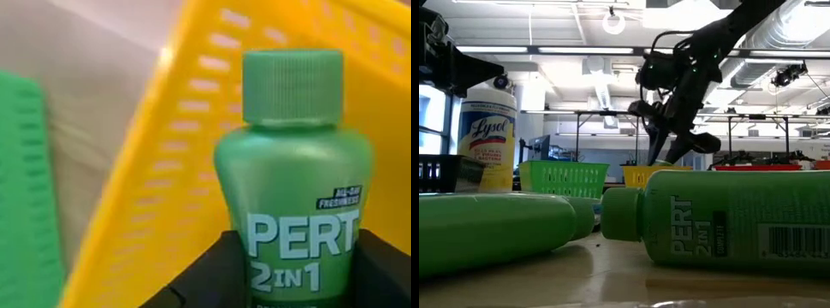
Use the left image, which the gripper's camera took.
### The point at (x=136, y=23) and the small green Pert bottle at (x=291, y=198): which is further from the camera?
The point at (x=136, y=23).

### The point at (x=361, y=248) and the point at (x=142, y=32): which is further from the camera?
The point at (x=142, y=32).

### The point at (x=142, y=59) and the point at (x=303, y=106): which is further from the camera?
The point at (x=142, y=59).

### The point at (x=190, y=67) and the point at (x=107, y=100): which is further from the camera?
The point at (x=107, y=100).

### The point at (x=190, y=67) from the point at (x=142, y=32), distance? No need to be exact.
73 millimetres.

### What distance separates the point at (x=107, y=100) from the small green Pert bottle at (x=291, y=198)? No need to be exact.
137 millimetres.

